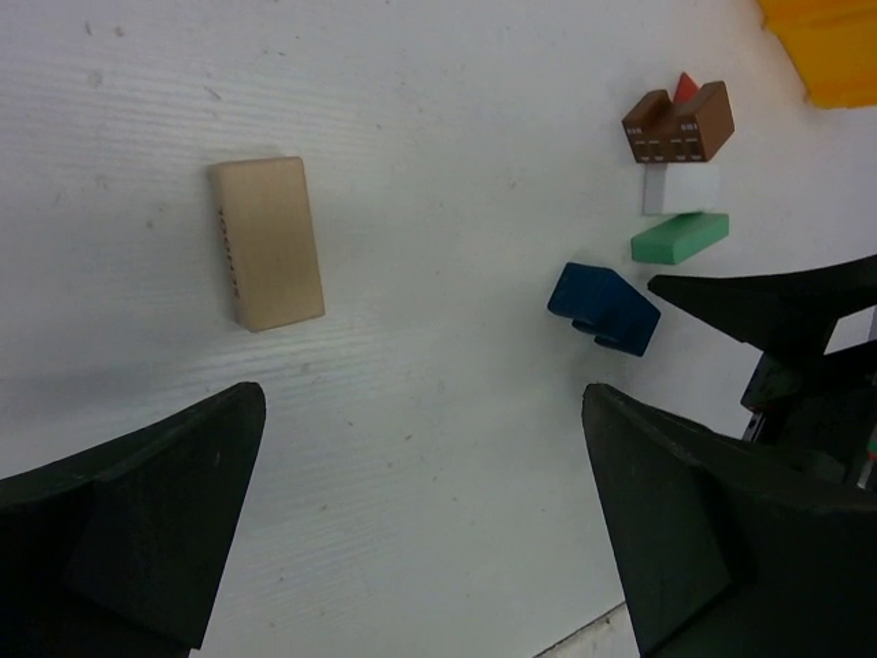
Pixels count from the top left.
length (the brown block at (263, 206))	58 millimeters
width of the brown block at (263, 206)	30 millimeters
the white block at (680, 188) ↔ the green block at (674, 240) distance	36 millimeters
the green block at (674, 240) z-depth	315 millimeters
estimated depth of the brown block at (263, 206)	184 millimeters
